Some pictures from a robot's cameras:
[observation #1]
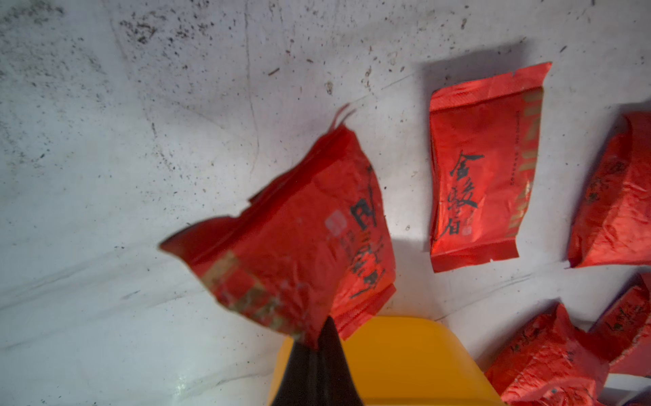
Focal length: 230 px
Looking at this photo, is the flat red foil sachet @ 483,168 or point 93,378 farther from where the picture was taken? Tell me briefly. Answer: Point 93,378, I'd say.
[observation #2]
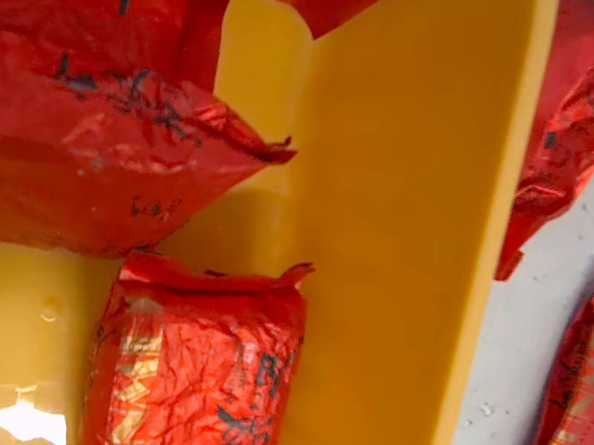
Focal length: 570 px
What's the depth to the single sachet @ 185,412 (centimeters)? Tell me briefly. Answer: About 14.9 cm from the camera.
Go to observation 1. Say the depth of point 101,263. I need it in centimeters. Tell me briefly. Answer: 15.5 cm from the camera.
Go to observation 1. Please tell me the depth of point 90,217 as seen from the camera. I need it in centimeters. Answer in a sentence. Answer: The camera is 14.2 cm from point 90,217.
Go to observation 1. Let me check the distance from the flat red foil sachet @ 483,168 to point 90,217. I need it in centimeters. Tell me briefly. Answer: Around 23.4 cm, point to point.
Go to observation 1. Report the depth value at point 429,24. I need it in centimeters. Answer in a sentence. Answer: It's about 10.9 cm away.
